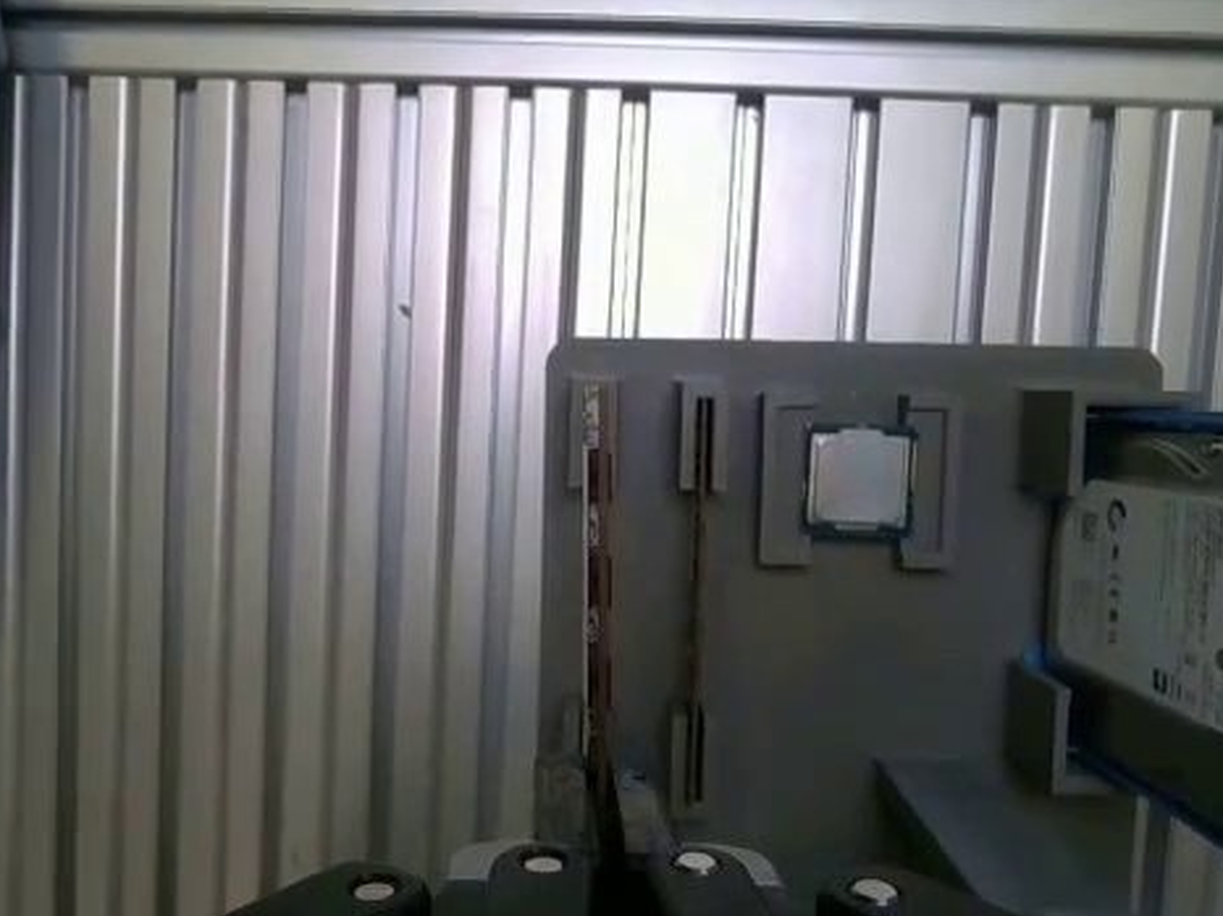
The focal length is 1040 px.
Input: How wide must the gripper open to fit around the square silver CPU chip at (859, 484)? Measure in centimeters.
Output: roughly 3 centimeters
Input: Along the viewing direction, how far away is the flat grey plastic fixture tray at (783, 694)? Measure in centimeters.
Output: roughly 36 centimeters
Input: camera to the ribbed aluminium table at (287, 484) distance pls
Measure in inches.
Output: roughly 15 inches
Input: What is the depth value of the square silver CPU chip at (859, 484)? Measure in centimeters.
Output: roughly 34 centimeters
